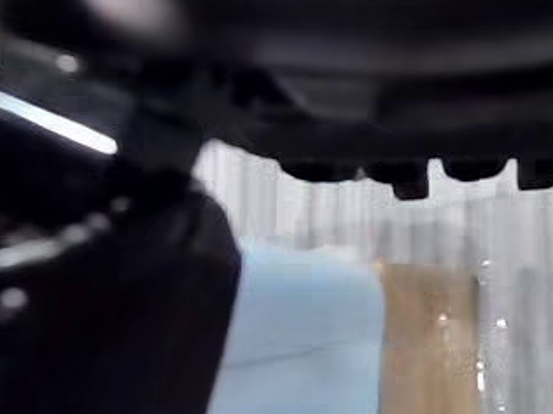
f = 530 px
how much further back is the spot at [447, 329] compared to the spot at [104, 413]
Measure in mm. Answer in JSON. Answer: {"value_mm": 669}
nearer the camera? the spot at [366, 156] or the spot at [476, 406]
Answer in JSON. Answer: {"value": "spot at [366, 156]"}
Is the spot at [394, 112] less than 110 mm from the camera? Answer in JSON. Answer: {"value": true}
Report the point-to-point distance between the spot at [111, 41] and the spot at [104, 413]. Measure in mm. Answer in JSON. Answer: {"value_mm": 38}
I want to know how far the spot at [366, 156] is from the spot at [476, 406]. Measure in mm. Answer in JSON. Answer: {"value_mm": 751}
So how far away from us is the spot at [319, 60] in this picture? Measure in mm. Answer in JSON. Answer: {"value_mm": 51}
